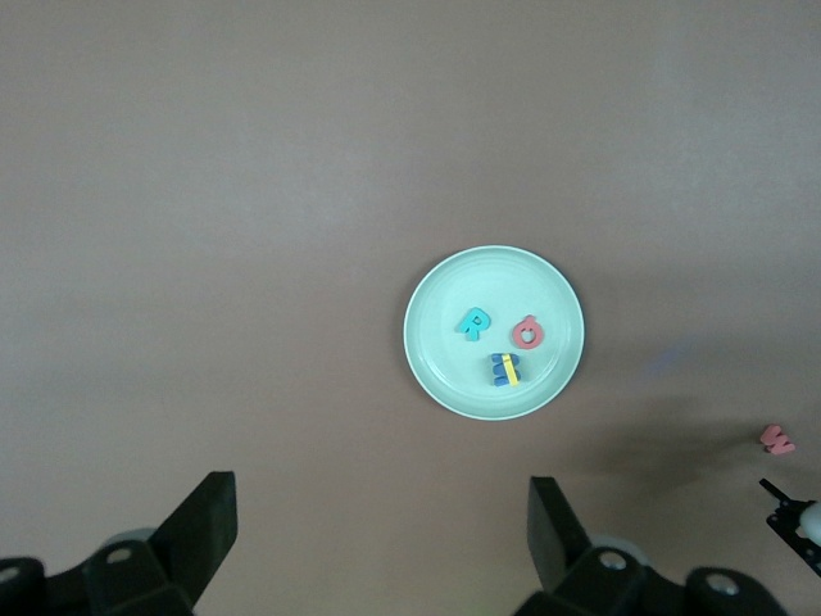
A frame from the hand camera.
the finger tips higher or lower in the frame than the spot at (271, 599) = higher
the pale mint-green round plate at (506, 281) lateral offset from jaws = right: 11.3 centimeters
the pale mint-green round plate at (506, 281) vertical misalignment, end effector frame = up: 6.3 centimeters
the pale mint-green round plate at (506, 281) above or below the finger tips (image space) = above
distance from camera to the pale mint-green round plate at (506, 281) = 56.3 centimeters
